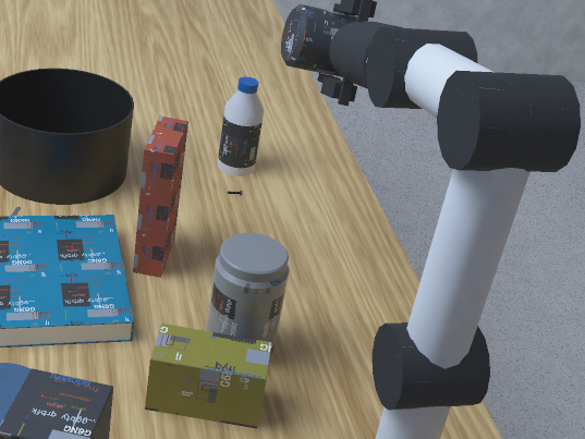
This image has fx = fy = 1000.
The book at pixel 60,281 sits 121 cm from the camera.
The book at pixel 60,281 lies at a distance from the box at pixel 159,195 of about 16 cm.
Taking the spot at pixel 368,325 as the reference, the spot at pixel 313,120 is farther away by 45 cm.
